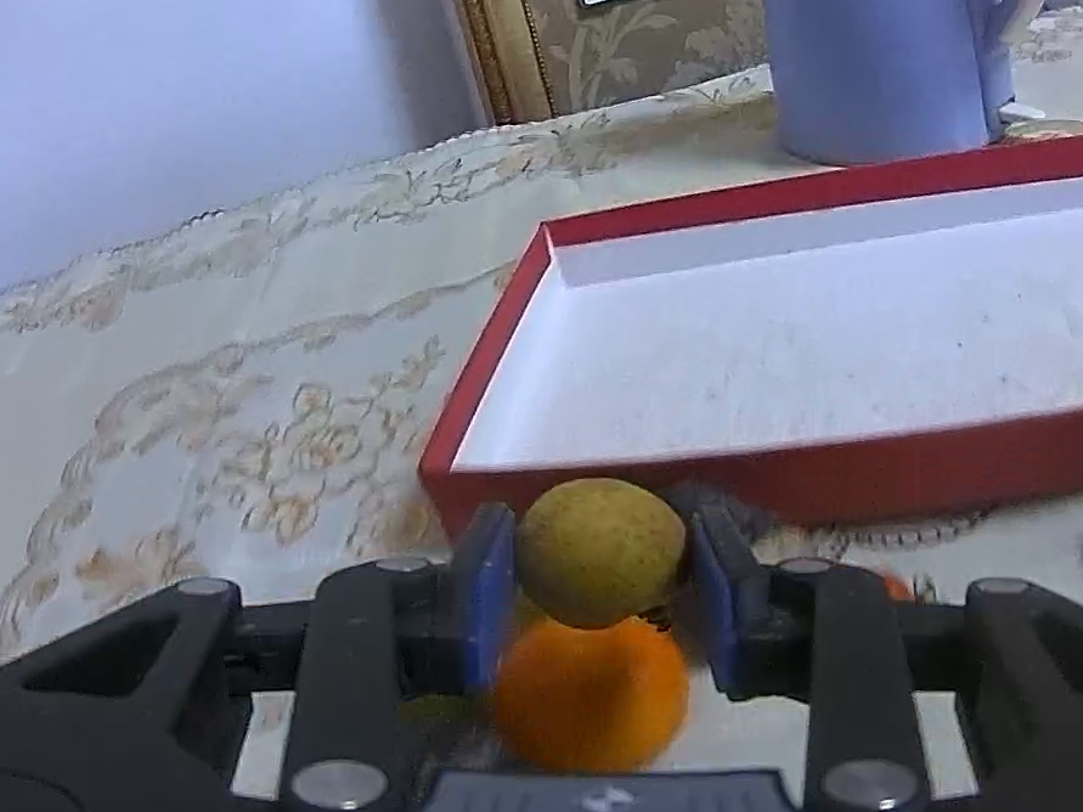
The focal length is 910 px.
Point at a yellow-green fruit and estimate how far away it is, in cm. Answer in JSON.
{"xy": [599, 552], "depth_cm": 13.7}
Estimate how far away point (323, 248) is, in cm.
58.0
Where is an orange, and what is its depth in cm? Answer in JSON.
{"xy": [591, 692], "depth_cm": 18.5}
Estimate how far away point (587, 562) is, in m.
0.137
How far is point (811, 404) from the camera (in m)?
0.306
